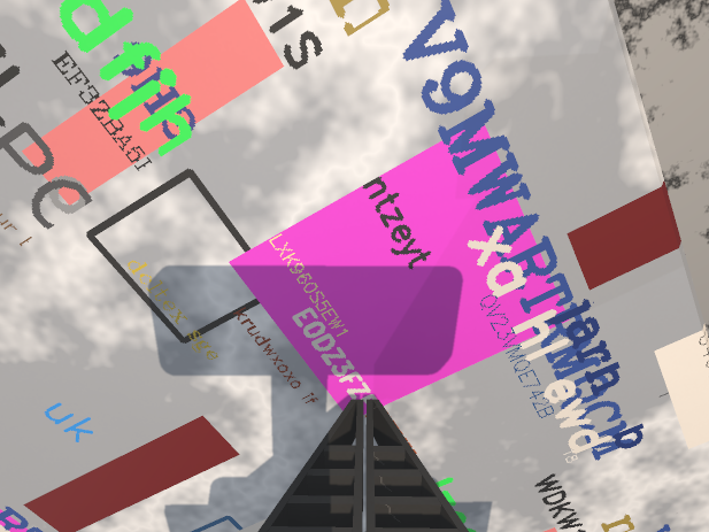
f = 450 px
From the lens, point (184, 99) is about 90 millimetres away.
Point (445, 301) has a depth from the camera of 111 millimetres.
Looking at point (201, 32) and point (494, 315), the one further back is point (494, 315).
